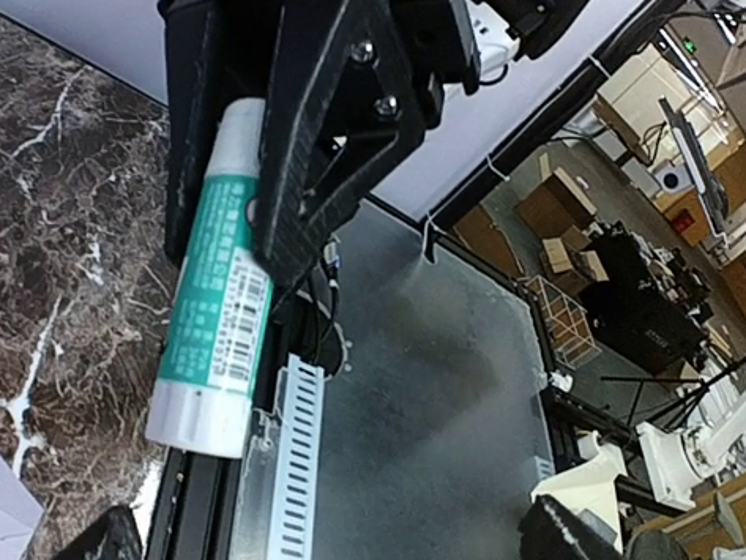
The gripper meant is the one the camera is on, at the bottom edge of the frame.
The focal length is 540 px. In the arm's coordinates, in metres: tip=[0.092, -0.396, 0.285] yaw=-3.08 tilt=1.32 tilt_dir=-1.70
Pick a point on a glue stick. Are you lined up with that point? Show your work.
Glue stick: at (199, 414)
Spot straight below the gripper: below the image
Offset right in the image ~ -0.024 m
Offset up in the image ~ 0.026 m
Image right, in the arm's axes = (cos(yaw), sin(yaw)) = (cos(-3.08), sin(-3.08)) = (-0.998, -0.062)
Image up, in the arm's axes = (-sin(yaw), cos(yaw)) = (0.062, -0.998)
Move = offset right * image right + offset up * image up = -0.024 * (-0.998, -0.062) + 0.026 * (0.062, -0.998) = (0.026, -0.024) m
New position = tip + move = (0.092, -0.396) + (0.026, -0.024) = (0.118, -0.420) m
Length of the move = sqrt(0.026**2 + (-0.024)**2) = 0.035 m
Lined up (within 0.02 m)? 0.035 >= 0.02, so no
